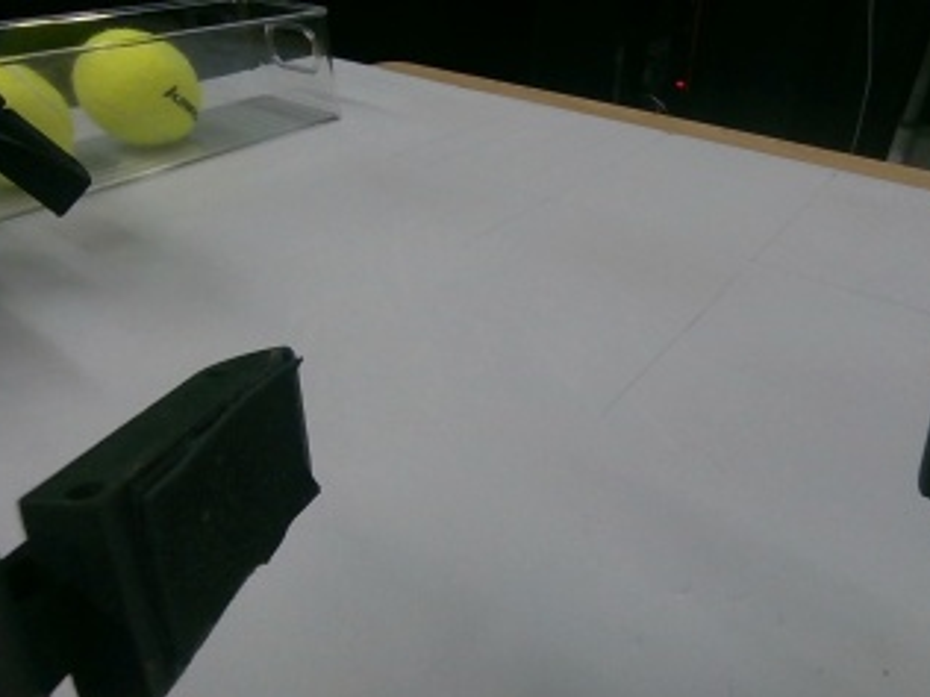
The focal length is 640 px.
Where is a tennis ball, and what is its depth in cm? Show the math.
Position in the image: (133, 80)
Endpoints: (115, 132), (159, 43)
Size in the image = sqrt((159 - 115)**2 + (132 - 43)**2) = 99 px
Actual size ~ 5.5 cm
Distance from the camera = focal length * actual size / size in the image = 640 * 5.5 / 99 = 35.6 cm
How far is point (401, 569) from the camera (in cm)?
16.6
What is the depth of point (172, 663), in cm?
6.2
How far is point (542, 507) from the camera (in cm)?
18.4
